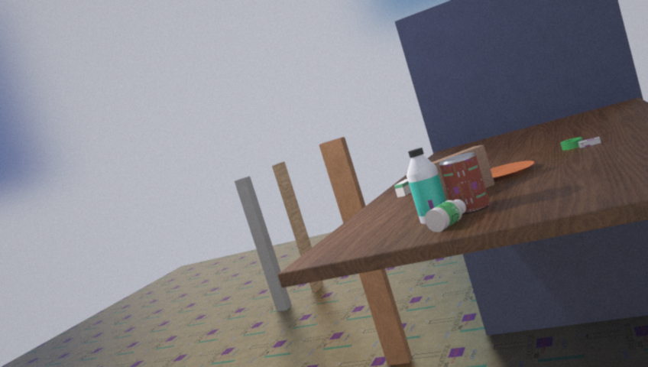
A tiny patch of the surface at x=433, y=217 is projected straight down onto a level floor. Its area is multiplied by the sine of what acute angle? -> 0°
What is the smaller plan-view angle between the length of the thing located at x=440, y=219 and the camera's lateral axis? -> 46°
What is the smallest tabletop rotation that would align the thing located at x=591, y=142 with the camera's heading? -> 67°
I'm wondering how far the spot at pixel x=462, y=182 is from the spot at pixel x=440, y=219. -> 11.4 cm
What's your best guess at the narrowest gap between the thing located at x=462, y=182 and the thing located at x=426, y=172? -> 0.7 cm
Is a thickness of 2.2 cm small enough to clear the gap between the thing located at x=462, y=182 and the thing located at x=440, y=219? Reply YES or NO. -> NO
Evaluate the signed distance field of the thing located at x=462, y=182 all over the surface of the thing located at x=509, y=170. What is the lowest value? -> 20.0 cm
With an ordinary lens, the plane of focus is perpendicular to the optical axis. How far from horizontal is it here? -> 85°
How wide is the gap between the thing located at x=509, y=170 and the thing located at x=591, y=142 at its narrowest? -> 14.7 cm
